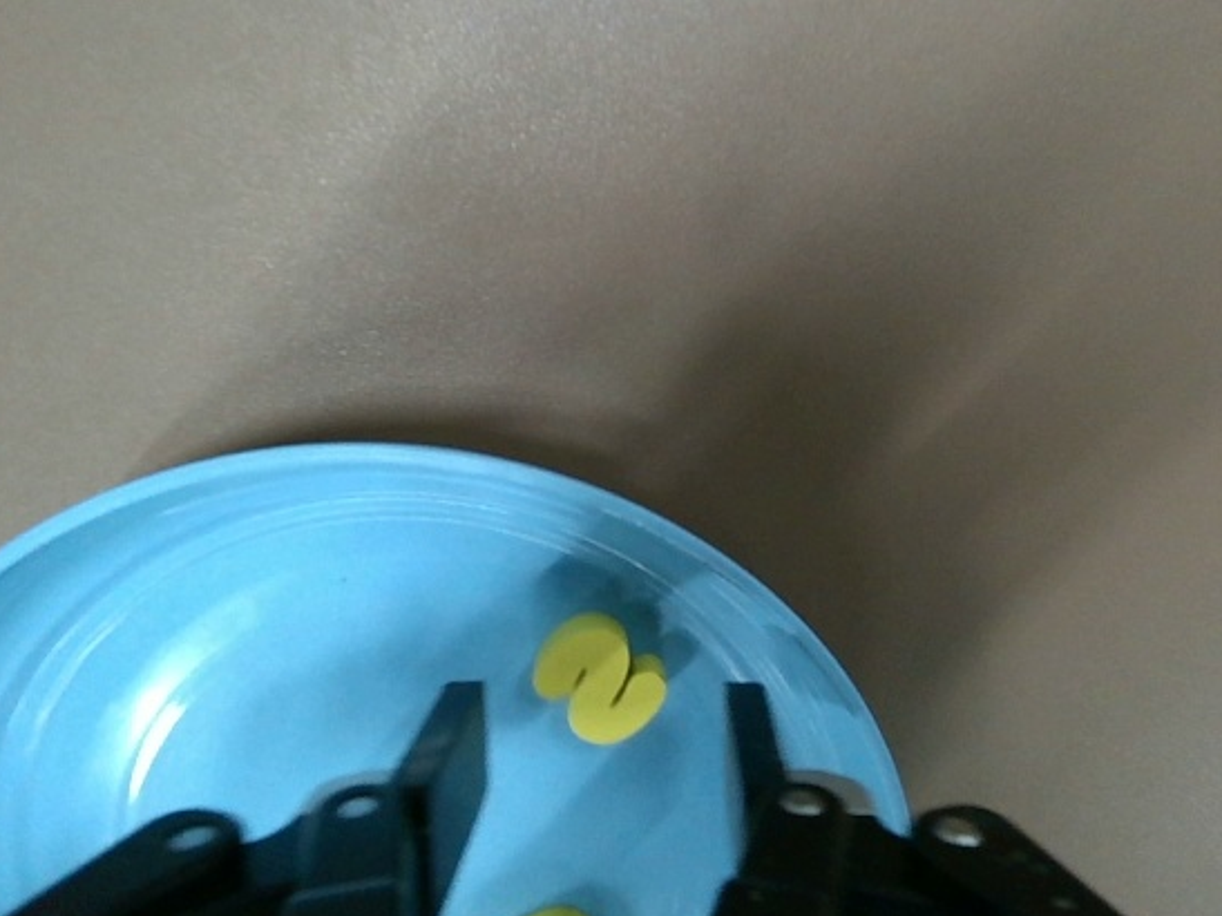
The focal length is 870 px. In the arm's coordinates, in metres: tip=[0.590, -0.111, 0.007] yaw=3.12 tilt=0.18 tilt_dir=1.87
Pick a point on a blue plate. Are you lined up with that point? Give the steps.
Blue plate: at (273, 595)
Spot straight below the gripper: (602, 728)
Offset right in the image ≈ -0.062 m
Offset up in the image ≈ 0.027 m
Image right, in the arm's axes = (cos(yaw), sin(yaw)) = (cos(3.12), sin(3.12)) = (-1.000, 0.022)
Image up, in the arm's axes = (-sin(yaw), cos(yaw)) = (-0.022, -1.000)
Move = offset right · image right + offset up · image up = -0.062 · (-1.000, 0.022) + 0.027 · (-0.022, -1.000) = (0.061, -0.028) m
New position = tip + move = (0.590, -0.111) + (0.061, -0.028) = (0.651, -0.139) m
Length of the move = √(0.061² + (-0.028)²) = 0.067 m
Lined up (within 0.02 m)? 0.067 ≥ 0.02, so no
